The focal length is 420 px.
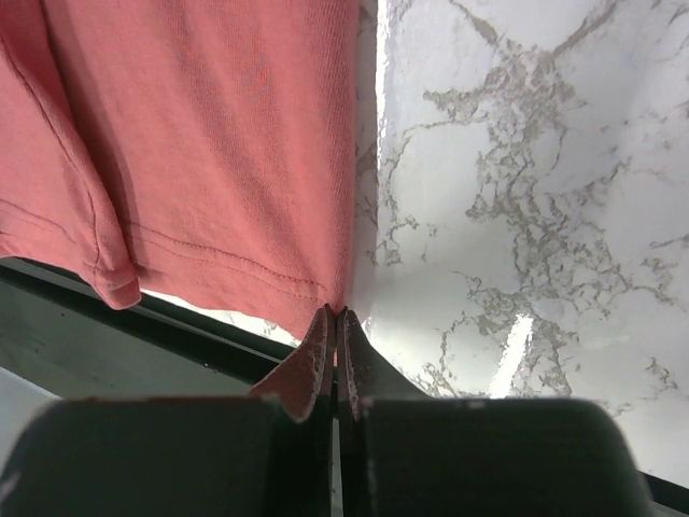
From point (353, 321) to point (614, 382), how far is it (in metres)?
0.084

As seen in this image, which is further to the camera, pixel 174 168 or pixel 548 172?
pixel 174 168

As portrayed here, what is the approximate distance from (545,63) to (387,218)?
0.059 meters

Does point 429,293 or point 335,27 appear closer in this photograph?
point 335,27

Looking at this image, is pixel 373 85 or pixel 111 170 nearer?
pixel 373 85

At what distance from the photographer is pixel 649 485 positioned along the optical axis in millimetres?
146

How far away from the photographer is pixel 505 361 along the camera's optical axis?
0.143m

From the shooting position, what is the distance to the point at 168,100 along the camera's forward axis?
13.4 cm

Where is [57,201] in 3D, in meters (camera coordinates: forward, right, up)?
(0.178, -0.122, 0.025)

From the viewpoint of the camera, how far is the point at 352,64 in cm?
10.9

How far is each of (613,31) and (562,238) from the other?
50 mm

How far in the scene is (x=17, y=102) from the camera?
15.4 centimetres

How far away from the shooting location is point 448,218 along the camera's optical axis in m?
0.124

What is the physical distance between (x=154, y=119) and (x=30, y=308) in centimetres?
21.9

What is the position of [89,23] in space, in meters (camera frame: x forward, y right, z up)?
(0.131, -0.079, 0.074)

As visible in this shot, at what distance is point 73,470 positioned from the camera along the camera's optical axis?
0.100ft

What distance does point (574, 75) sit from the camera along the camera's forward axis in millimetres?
94

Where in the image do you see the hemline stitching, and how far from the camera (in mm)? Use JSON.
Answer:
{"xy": [215, 253], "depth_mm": 160}
